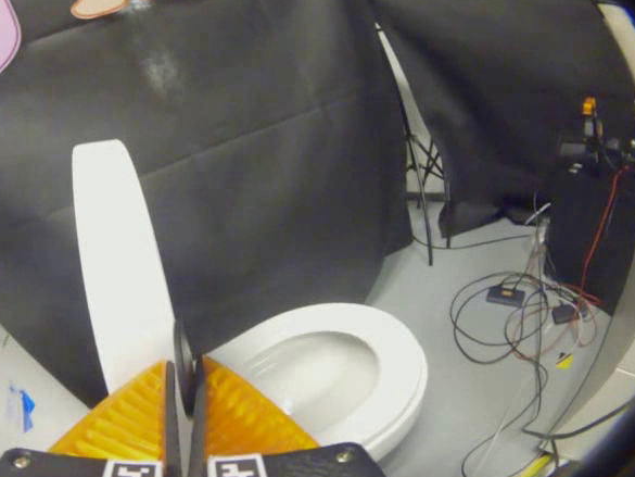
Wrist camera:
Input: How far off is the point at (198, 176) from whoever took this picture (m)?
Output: 0.678m
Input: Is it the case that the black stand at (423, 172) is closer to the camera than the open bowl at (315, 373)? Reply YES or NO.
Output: NO
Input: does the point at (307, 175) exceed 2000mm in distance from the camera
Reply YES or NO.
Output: NO
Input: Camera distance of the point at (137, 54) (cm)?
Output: 54.4cm
